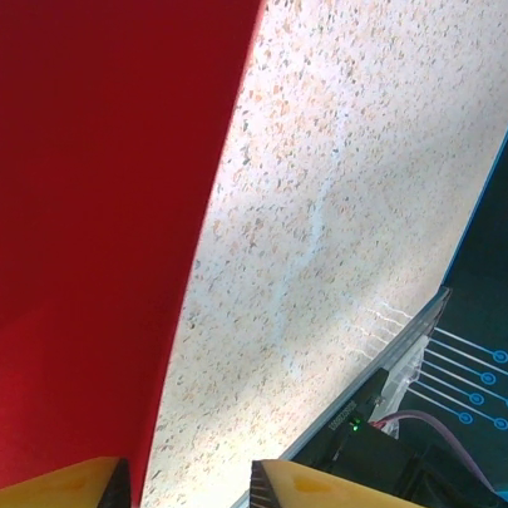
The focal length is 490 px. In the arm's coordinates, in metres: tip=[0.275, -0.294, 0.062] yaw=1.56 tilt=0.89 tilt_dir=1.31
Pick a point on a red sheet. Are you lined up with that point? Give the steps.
Red sheet: at (16, 153)
Going straight down, the gripper lands at: (35, 360)
Gap right in the picture ≈ 0.007 m (as if seen from straight overhead; perspective puts the point's pixel left of the landing spot)
Gap up in the picture ≈ 0.049 m
Picture right, in the arm's axes = (cos(yaw), sin(yaw)) = (cos(1.56), sin(1.56)) = (0.011, 1.000)
Picture up, in the arm's axes = (-sin(yaw), cos(yaw)) = (-1.000, 0.011)
Move = gap right × picture right + gap up × picture up = 0.007 × (0.011, 1.000) + 0.049 × (-1.000, 0.011) = (-0.049, 0.008) m
Goal = tip + move = (0.275, -0.294) + (-0.049, 0.008) = (0.226, -0.286) m
Length of the move = √((-0.049)² + 0.008²) = 0.050 m
Lined up (within 0.02 m)? 0.050 ≥ 0.02, so no
